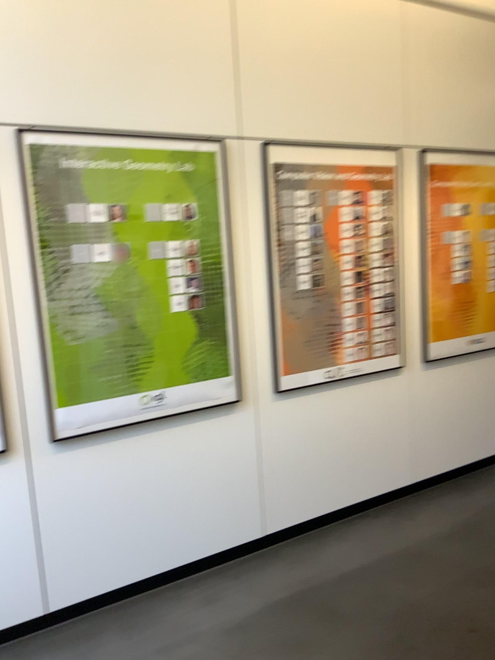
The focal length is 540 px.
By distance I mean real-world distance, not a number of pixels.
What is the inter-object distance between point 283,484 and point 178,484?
0.64m

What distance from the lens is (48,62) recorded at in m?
2.20

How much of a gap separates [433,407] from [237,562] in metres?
1.60

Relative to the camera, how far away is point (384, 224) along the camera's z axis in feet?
10.3

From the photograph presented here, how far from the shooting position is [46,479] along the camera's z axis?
234 centimetres

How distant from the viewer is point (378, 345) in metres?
3.20

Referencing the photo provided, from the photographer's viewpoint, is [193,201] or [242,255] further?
[242,255]

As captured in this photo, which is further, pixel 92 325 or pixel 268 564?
pixel 268 564

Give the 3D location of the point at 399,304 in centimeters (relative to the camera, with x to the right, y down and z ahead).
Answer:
(92, -11, 326)

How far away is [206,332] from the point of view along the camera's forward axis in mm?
2635

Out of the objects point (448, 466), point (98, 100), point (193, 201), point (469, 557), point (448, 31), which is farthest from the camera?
point (448, 466)

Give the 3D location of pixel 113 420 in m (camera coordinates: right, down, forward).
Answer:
(-0.60, 0.44, 2.44)

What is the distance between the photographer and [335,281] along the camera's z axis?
3.00 metres

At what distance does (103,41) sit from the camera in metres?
2.30

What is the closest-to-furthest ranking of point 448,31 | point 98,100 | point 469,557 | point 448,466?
point 98,100, point 469,557, point 448,31, point 448,466

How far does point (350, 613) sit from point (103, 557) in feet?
3.72

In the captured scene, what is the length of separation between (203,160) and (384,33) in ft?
4.54

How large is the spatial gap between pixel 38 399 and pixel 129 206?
3.00ft

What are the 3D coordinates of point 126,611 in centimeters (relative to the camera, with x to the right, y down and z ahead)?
(-54, 131, 246)

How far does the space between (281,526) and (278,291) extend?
1.29 m

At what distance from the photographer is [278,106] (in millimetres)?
2754

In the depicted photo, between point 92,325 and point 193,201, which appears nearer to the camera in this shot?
point 92,325

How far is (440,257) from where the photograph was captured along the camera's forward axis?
338cm
